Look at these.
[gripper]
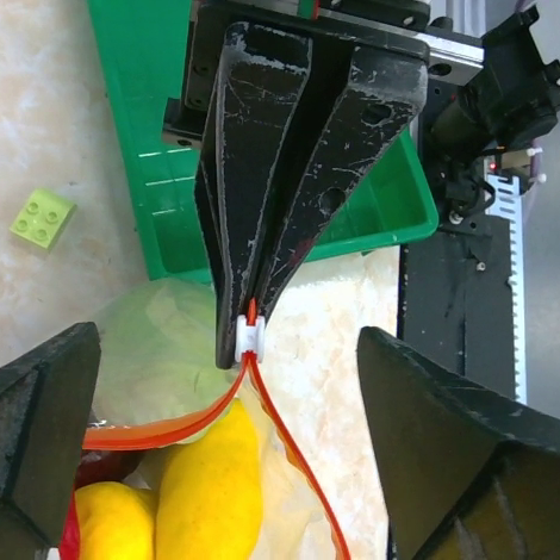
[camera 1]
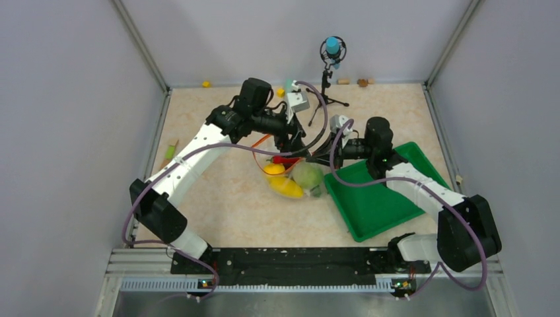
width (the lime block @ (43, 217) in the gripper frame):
3cm
